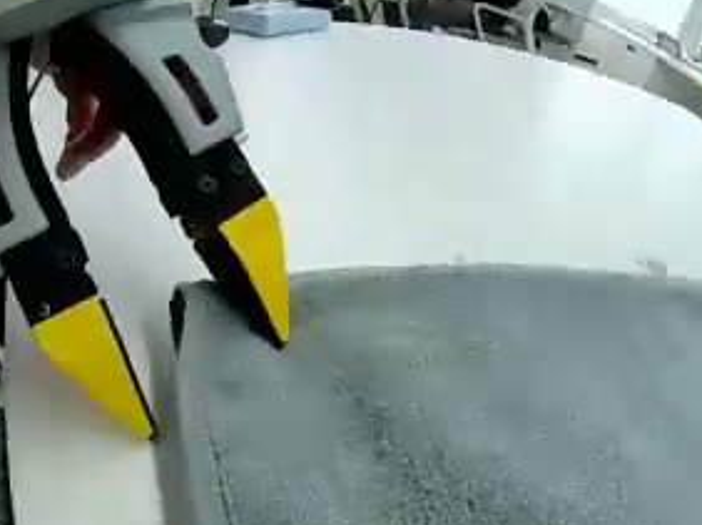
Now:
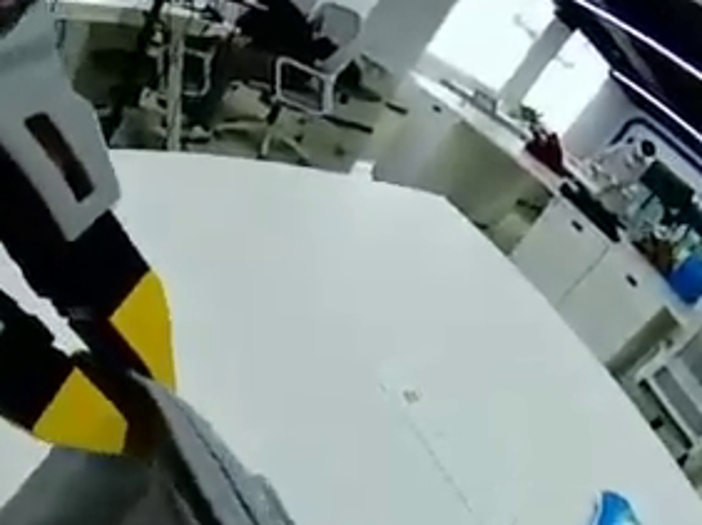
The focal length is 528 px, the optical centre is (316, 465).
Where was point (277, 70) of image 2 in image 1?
[476, 16]
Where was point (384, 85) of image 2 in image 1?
[572, 29]
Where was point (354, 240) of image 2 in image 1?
[647, 122]
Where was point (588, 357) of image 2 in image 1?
out of view
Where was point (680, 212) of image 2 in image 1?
out of view
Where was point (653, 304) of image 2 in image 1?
out of view
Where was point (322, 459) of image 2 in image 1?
out of view
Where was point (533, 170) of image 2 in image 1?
out of view
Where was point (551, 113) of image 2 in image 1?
out of view
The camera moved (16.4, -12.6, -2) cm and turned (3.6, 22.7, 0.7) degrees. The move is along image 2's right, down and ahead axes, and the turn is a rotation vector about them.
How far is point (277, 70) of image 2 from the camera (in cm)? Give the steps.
Same point in image 1: (476, 16)
Lens distortion: too large to triangulate
Depth ≈ 220.6 cm
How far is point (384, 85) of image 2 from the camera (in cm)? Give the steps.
Same point in image 1: (572, 29)
Lens distortion: too large to triangulate
Depth ≈ 312.0 cm
